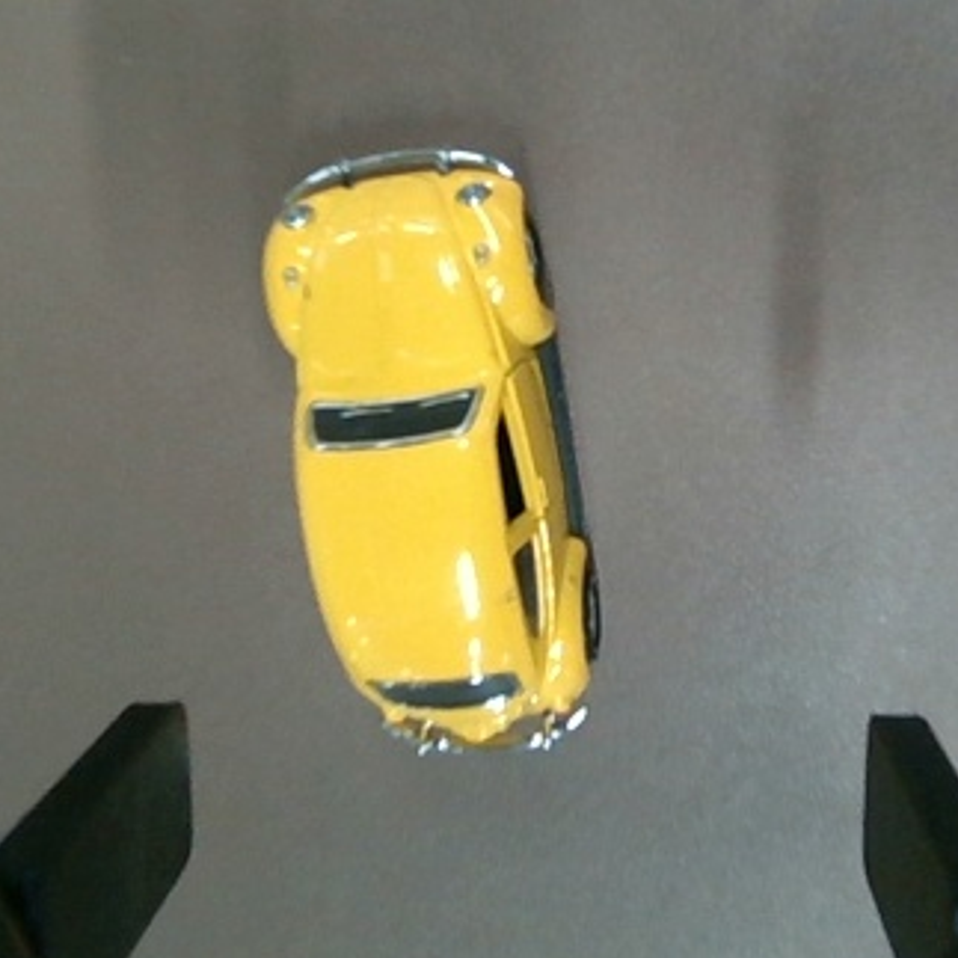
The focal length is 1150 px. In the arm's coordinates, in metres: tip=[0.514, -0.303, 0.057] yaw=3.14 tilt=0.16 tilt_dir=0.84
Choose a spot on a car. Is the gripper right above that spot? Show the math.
Car: pixel (431, 464)
Where the gripper would land: (570, 641)
Offset right in the image ≈ -0.020 m
Offset up in the image ≈ 0.037 m
Image right, in the arm's axes = (cos(yaw), sin(yaw)) = (cos(3.14), sin(3.14)) = (-1.000, 0.002)
Image up, in the arm's axes = (-sin(yaw), cos(yaw)) = (-0.002, -1.000)
Move = offset right * image right + offset up * image up = -0.020 * (-1.000, 0.002) + 0.037 * (-0.002, -1.000) = (0.020, -0.037) m
New position = tip + move = (0.514, -0.303) + (0.020, -0.037) = (0.534, -0.340) m
Distance to move = sqrt(0.020^2 + (-0.037)^2) = 0.042 m
Lined up (within 0.02 m)? 0.042 >= 0.02, so no
